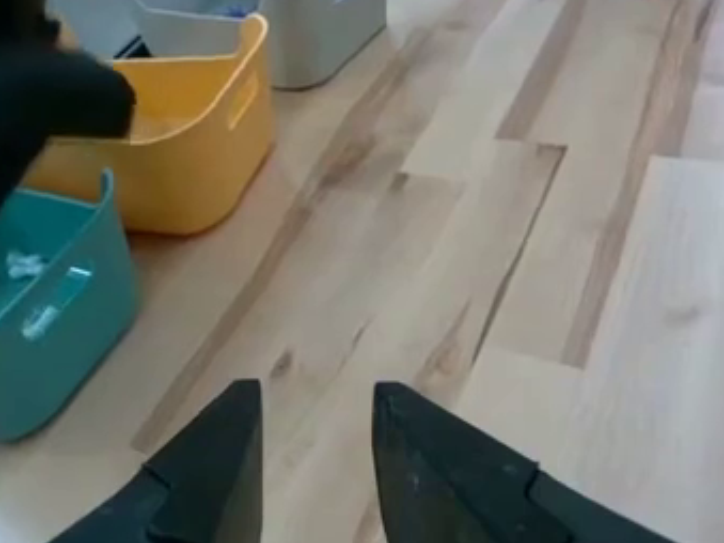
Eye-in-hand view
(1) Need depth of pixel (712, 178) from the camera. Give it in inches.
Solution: 15.3in
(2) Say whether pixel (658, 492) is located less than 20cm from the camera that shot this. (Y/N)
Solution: N
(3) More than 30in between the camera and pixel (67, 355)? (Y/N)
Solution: N
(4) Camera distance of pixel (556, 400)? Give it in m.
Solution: 0.303m
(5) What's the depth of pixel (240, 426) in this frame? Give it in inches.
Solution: 3.3in
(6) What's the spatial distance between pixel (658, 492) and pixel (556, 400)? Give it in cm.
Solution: 5.1cm
